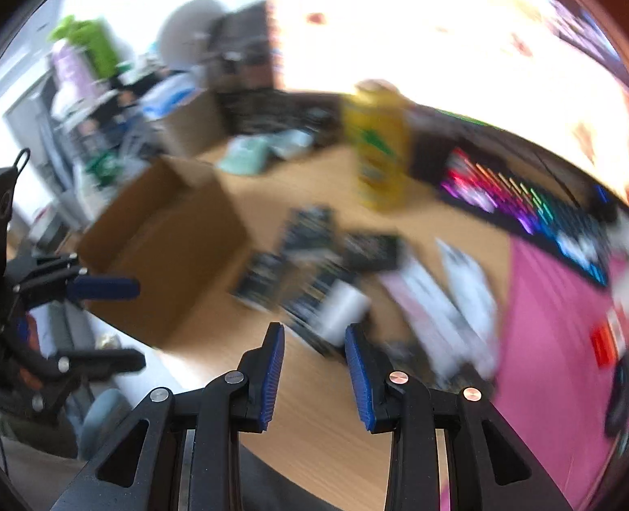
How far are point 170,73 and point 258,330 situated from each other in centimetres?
73.0

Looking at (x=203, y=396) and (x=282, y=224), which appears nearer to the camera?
(x=203, y=396)

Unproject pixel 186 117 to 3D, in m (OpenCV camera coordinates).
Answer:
(-0.293, -0.323, 0.460)

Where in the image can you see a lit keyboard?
[527, 212]

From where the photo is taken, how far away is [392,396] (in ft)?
0.230

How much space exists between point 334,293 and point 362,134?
0.164 metres

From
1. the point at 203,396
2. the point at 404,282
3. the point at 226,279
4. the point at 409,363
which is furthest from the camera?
the point at 226,279

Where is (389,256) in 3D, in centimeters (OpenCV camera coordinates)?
(7.6, 0.1, 24.5)

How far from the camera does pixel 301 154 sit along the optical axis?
1.404ft

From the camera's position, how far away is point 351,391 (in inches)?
7.92

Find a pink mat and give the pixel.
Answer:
(555, 338)

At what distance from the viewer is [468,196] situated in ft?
0.933

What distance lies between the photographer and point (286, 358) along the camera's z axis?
0.231m

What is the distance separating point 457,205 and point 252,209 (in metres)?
0.300

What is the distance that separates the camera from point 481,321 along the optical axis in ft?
0.608

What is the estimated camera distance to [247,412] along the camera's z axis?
0.209ft

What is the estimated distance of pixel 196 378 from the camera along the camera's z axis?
22.9 centimetres

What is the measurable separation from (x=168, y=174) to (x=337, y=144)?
1.019ft

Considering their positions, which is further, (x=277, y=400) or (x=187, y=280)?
(x=187, y=280)
